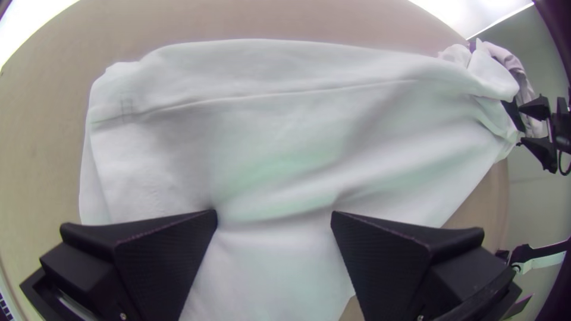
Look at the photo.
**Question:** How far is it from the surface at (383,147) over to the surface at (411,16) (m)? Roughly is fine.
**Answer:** Somewhere around 0.14m.

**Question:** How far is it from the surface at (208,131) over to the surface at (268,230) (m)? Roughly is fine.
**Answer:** Somewhere around 0.06m.

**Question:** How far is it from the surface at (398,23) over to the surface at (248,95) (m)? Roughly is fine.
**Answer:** Somewhere around 0.14m.

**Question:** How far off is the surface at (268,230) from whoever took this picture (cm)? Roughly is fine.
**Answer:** Roughly 11cm.

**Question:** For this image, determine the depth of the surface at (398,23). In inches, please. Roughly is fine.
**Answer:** 5in or so.

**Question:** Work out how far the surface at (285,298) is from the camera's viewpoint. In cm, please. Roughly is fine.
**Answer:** The depth is 10cm.

